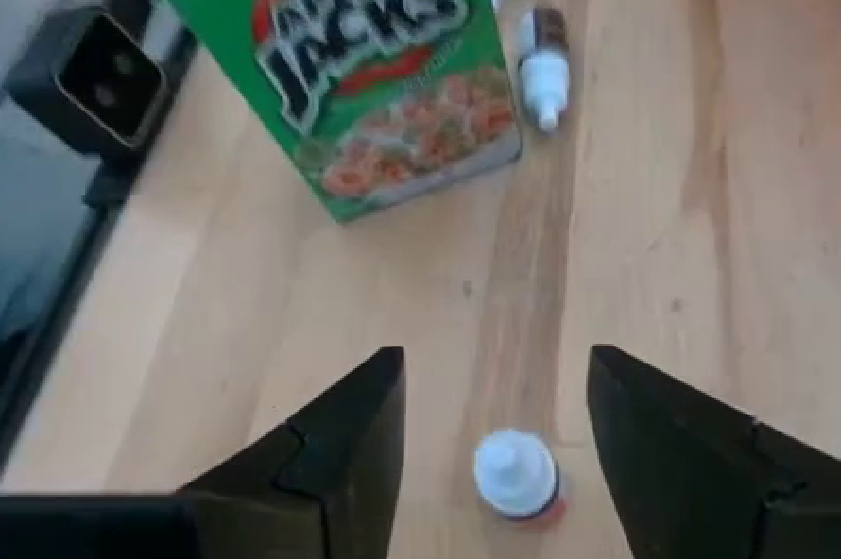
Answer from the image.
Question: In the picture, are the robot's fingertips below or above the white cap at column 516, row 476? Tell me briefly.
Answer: The robot's fingertips appear above the white cap at column 516, row 476 in the picture.

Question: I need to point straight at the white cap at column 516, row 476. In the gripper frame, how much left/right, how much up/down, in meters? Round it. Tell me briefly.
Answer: It's 0.01 meters right and 0.03 meters down.

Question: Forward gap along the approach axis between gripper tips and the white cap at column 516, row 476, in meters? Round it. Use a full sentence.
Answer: In the pointing direction, the distance still to close between the jaws and the white cap at column 516, row 476 is 0.01 meters.

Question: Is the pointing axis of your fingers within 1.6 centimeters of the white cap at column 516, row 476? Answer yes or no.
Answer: no

